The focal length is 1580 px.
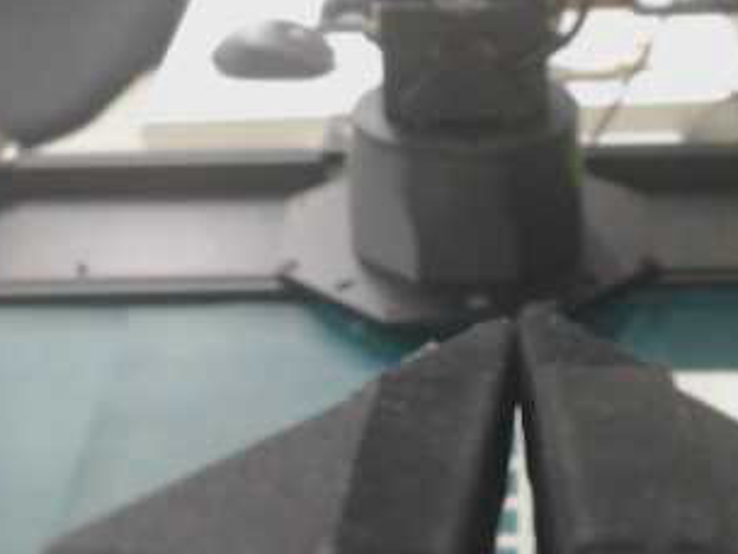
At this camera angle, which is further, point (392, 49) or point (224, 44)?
point (224, 44)

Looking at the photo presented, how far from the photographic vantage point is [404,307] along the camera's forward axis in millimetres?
799

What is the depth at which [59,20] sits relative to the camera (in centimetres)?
218.4

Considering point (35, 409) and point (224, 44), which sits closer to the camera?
point (35, 409)

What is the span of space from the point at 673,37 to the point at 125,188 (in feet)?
1.711

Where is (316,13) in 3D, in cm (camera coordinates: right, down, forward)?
(-4.6, -23.5, 142.1)

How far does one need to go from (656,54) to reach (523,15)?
0.496 metres

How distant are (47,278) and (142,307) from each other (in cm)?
8.1

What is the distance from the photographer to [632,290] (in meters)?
0.835

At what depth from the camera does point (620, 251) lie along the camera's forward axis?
842 millimetres

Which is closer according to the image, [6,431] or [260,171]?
[6,431]

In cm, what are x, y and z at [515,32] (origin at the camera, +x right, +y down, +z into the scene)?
(7.5, -12.4, 80.2)

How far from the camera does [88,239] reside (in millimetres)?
937

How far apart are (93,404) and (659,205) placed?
0.370 m

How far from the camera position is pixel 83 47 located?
2.092m

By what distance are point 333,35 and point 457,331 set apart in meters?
0.630

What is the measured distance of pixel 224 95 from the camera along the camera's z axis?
128.0 cm

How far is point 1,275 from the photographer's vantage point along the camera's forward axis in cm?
90.1

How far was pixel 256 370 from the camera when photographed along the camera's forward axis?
0.776 metres

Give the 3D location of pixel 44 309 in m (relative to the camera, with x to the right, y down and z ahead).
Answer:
(-0.169, 0.017, 0.837)

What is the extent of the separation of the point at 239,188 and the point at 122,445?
312 millimetres

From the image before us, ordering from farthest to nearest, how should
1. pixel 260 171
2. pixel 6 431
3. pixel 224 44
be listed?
pixel 224 44 > pixel 260 171 > pixel 6 431

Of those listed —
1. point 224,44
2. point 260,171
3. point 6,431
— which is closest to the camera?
point 6,431
